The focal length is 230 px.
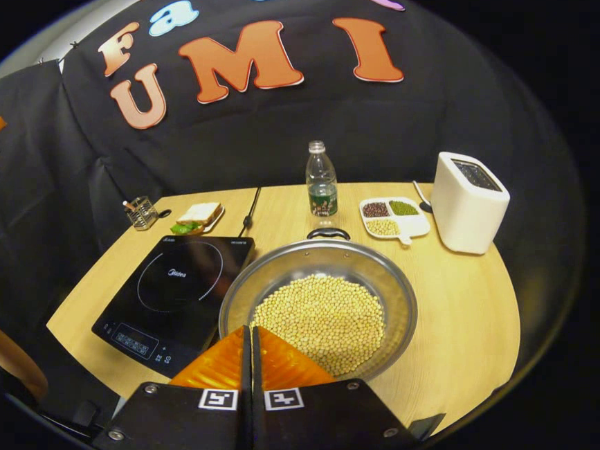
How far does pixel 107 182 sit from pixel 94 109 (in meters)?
0.396

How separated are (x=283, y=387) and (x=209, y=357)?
0.040 metres

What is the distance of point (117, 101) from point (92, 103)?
129 millimetres

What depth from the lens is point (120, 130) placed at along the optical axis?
61.4 centimetres

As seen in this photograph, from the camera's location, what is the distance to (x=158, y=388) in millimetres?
46

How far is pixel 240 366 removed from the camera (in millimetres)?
81

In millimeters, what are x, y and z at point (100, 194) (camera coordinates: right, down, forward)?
(-875, -193, 728)

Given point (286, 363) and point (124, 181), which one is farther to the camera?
point (124, 181)

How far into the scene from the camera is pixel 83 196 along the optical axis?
685 mm

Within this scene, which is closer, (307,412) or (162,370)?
(307,412)

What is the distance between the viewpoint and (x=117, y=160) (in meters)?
0.682

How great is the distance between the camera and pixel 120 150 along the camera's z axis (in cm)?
66.2

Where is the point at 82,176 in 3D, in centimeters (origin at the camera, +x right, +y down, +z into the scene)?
(-91.4, -29.2, 63.2)

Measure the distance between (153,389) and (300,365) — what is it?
0.211 ft

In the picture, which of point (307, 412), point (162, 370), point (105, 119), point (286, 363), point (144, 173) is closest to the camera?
point (307, 412)

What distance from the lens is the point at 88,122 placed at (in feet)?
1.689

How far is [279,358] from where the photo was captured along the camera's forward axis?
9.0cm
